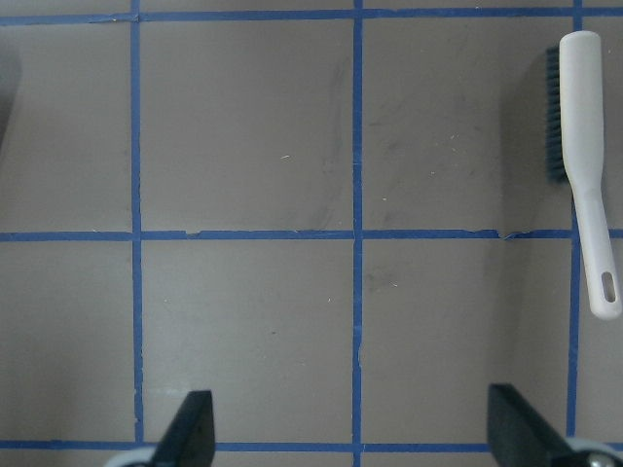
Distance of the brush handle at [580, 48] from the gripper fingertips? The fingertips are 0.435 meters from the brush handle at [580, 48].
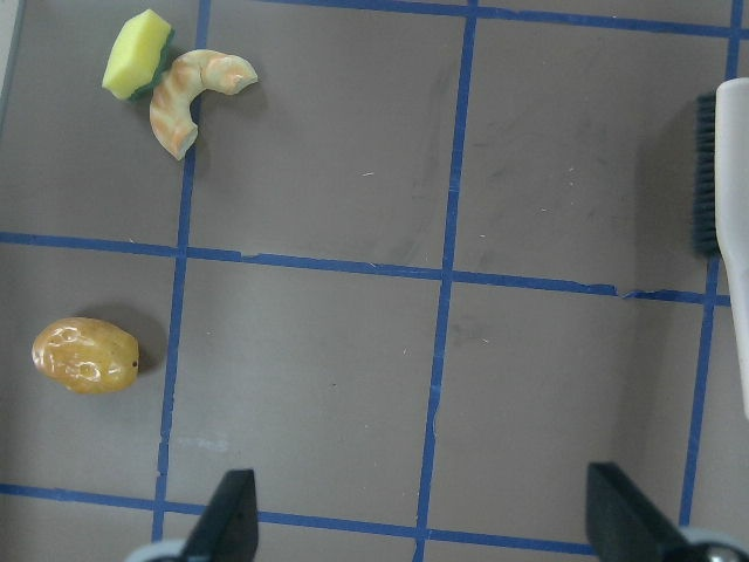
Distance of the brush handle from the gripper fingertips? The fingertips are 0.432 meters from the brush handle.
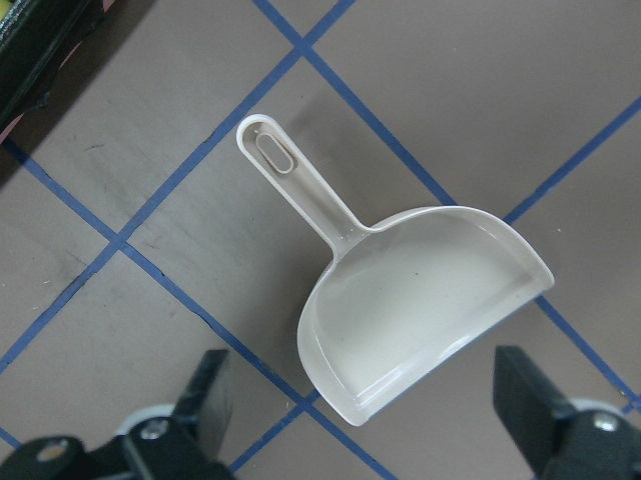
Distance of the dustpan handle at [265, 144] from the gripper fingertips? The fingertips are 0.283 meters from the dustpan handle.
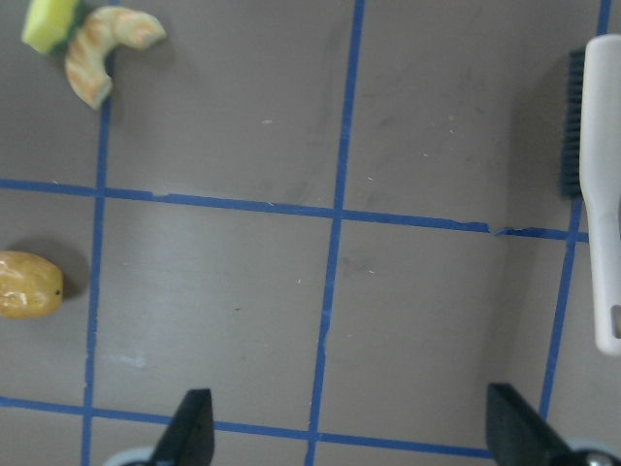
Distance of the brush handle at [600, 123] from the gripper fingertips? The fingertips are 0.362 meters from the brush handle at [600, 123].
